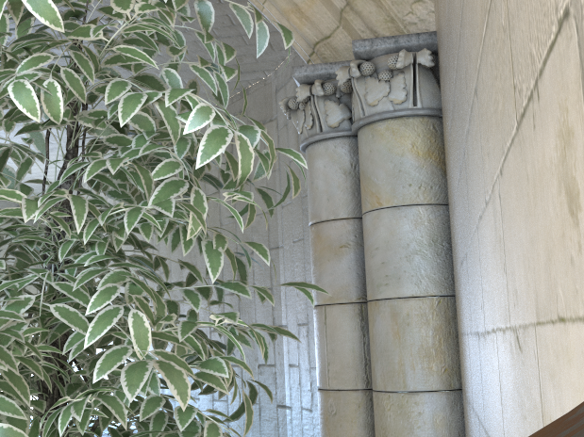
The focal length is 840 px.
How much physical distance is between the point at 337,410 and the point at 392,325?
0.32 meters

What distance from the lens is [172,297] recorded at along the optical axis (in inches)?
356

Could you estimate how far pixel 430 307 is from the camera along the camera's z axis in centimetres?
208

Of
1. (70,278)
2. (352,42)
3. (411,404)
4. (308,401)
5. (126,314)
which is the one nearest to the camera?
(70,278)

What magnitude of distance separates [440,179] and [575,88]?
1.80 m

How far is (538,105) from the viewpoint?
0.48m

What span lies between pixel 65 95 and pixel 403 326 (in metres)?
1.23

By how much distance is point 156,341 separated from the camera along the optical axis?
140 centimetres

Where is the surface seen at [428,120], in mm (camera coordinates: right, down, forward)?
(349, -252, 2158)

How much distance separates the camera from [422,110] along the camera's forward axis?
2143mm

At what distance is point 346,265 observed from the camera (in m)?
2.28

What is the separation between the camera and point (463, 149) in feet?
4.17

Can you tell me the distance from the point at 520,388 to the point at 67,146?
2.62 ft

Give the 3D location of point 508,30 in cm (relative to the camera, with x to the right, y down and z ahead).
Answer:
(15, -13, 60)

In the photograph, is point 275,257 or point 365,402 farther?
point 275,257

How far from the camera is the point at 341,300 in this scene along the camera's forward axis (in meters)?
2.28

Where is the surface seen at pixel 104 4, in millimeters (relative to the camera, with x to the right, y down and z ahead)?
(-1304, -1490, 5779)

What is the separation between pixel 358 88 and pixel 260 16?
0.96 m

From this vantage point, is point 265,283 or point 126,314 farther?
point 265,283

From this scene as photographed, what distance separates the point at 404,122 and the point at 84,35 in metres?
1.22

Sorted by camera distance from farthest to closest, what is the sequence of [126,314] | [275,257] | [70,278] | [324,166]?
[275,257]
[324,166]
[126,314]
[70,278]

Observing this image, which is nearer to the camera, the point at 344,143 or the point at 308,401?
the point at 344,143

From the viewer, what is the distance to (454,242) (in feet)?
6.33
